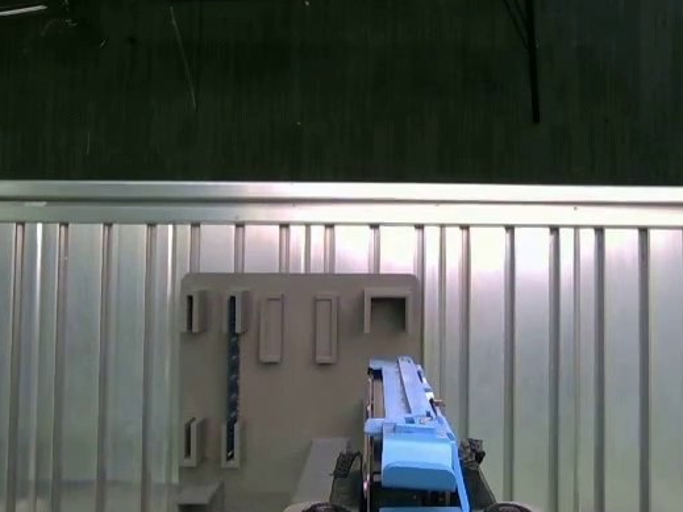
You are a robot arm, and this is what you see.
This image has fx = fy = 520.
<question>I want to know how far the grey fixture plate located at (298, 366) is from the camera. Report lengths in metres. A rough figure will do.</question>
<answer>0.45 metres.</answer>
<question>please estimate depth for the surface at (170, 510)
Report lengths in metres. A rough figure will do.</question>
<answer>0.46 metres.</answer>
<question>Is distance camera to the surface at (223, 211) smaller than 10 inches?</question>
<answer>No.</answer>
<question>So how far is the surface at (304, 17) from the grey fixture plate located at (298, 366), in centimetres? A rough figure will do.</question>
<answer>108 centimetres.</answer>
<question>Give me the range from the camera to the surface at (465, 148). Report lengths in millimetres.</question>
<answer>1234 millimetres.</answer>
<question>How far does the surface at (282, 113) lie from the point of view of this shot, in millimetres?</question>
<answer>1273 millimetres.</answer>
